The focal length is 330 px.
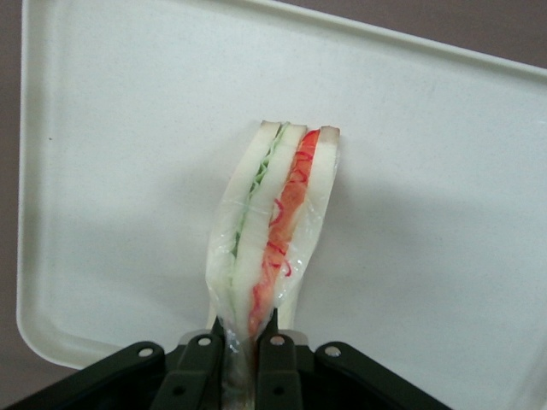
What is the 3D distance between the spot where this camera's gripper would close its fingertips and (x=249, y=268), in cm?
4.4

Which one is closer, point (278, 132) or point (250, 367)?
point (250, 367)

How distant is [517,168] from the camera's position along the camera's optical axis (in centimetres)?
19.7

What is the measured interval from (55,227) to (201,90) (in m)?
0.139

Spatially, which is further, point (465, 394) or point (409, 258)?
point (465, 394)

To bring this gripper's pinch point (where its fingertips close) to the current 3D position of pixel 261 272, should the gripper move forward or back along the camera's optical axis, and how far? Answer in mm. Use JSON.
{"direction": "back", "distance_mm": 33}

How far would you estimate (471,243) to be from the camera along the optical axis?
210 mm

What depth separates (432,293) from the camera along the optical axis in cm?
22.1

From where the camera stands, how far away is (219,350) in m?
0.114

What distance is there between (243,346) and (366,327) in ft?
0.449

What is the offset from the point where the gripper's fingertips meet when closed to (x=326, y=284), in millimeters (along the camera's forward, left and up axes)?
(61, -47, 1)

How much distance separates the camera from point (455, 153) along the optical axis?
0.197 meters

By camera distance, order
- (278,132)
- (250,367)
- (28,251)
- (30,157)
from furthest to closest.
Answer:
1. (28,251)
2. (30,157)
3. (278,132)
4. (250,367)

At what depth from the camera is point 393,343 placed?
0.766 ft

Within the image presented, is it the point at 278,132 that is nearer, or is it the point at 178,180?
the point at 278,132

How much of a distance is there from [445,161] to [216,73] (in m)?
0.146

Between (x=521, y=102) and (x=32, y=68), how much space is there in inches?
11.25

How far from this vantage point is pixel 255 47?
0.189 m

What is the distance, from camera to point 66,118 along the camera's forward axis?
206mm

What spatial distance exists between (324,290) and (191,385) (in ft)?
0.489

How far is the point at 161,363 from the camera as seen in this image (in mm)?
110

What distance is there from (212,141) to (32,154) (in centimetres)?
11.7

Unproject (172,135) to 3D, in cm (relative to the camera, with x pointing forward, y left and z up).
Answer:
(20.5, 6.4, 4.6)

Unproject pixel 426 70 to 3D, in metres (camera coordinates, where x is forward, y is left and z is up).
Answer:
(0.186, -0.085, 0.079)

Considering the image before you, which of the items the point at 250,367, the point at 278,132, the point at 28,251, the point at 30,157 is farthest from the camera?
the point at 28,251

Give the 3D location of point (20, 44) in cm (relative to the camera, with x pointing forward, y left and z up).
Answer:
(19.9, 15.3, 9.9)

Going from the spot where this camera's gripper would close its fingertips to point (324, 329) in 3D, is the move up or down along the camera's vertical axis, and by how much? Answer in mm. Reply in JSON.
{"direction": "down", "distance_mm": 32}
